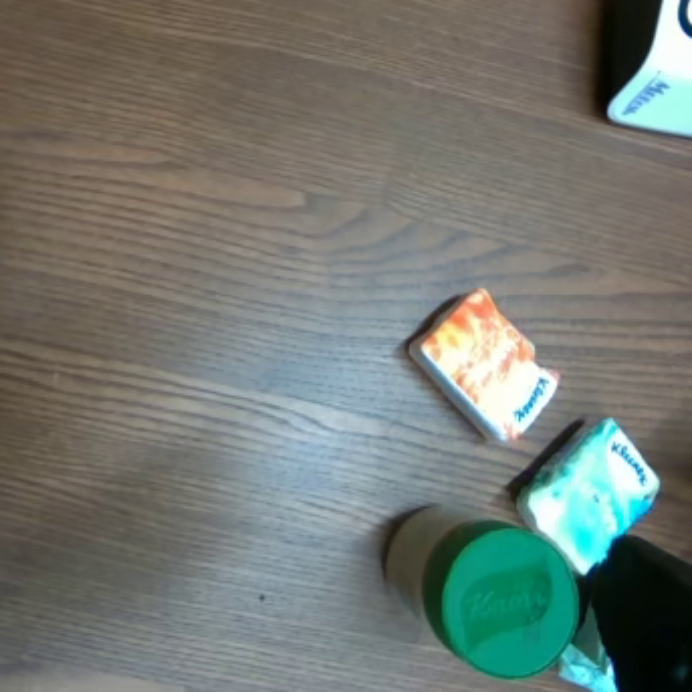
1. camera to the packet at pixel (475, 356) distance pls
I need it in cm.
36.5 cm
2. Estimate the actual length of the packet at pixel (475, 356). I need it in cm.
7.8 cm
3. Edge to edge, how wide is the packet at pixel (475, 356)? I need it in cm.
5.4 cm
